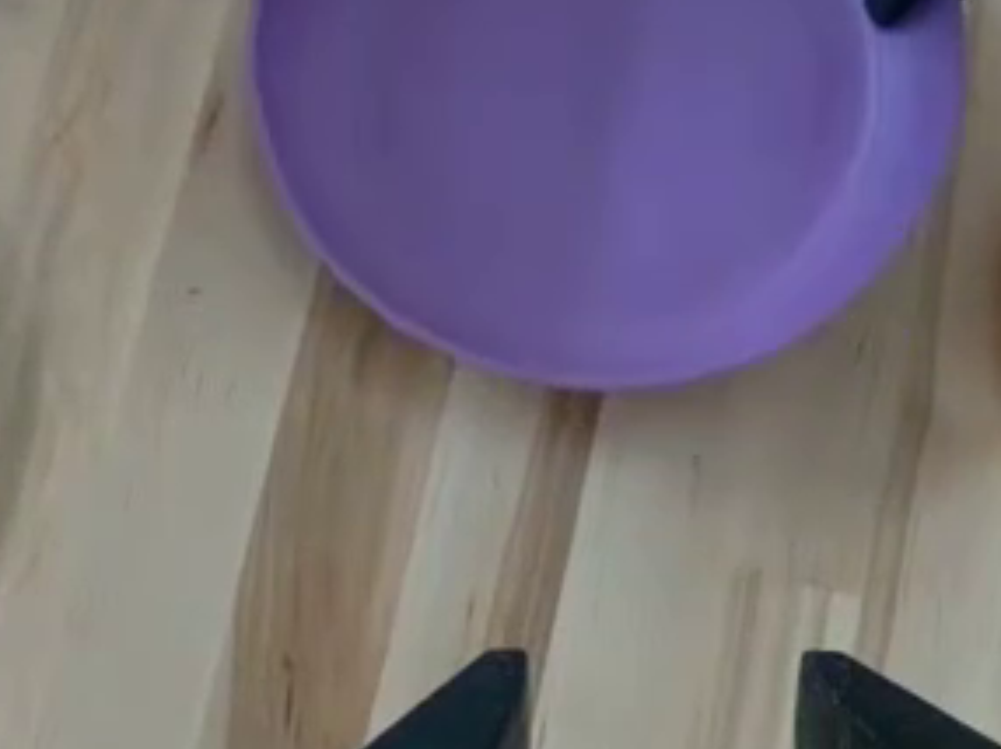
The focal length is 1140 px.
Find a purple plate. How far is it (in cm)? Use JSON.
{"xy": [610, 141], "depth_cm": 33.1}
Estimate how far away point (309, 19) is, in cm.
30.8
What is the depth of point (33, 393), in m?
0.312
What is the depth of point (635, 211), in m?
0.330
